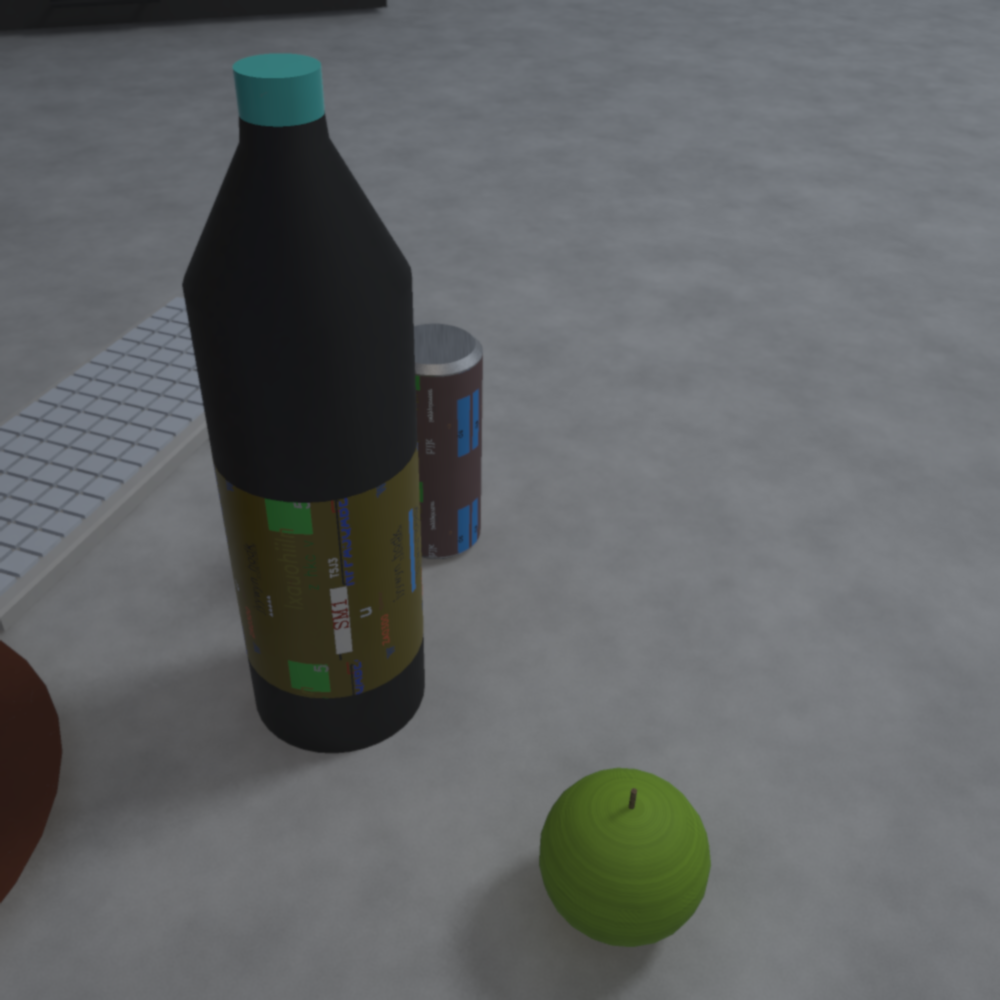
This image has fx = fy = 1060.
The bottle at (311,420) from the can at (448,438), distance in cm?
In the real scene, the bottle at (311,420) and the can at (448,438) are separated by 18.3cm, point to point.
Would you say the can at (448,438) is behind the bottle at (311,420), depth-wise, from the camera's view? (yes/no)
Yes
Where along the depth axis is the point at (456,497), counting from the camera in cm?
Along the camera's viewing axis, the point at (456,497) is 60.6cm out.
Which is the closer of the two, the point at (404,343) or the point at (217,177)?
Comparing how far the point at (404,343) and the point at (217,177) are from the camera, the nearer is the point at (404,343).
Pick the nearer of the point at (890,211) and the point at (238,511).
When the point at (890,211) and the point at (238,511) are compared by distance to the camera, the closer is the point at (238,511).
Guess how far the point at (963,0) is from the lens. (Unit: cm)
The range from the camera to the point at (963,0) is 183.8cm.
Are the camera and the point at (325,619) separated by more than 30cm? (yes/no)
Yes
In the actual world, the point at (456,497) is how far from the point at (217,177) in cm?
In the real scene, the point at (456,497) and the point at (217,177) are separated by 66.7cm, point to point.
